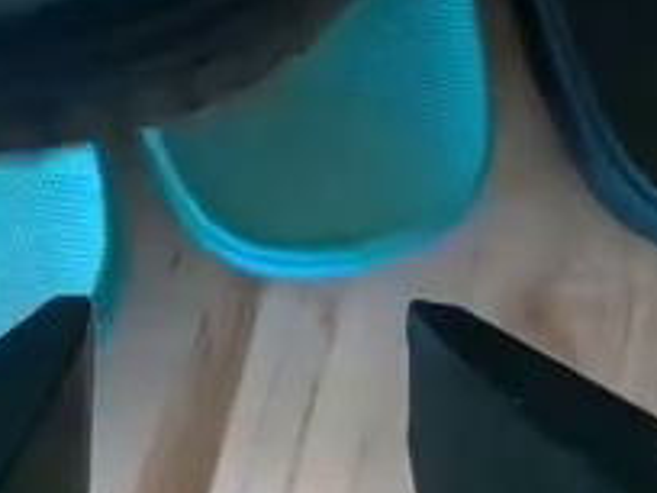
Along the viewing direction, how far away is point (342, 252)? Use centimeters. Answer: 23.1 centimeters.
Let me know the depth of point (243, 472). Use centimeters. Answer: 24.8 centimeters.
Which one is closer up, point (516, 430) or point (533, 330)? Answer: Point (516, 430).
